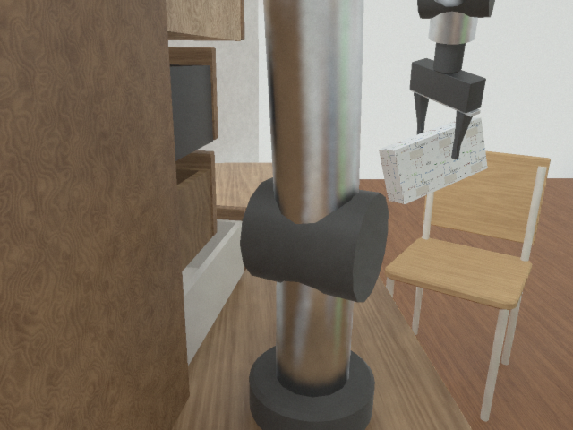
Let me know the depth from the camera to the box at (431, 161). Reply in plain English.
The distance from the camera to the box at (431, 161) is 30.6 in.
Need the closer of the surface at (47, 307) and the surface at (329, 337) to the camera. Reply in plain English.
Between the surface at (47, 307) and the surface at (329, 337), the one closer to the camera is the surface at (47, 307).
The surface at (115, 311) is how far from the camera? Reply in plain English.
By my estimate, the surface at (115, 311) is 11.3 in from the camera.
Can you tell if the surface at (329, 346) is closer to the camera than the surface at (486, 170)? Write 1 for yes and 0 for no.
1
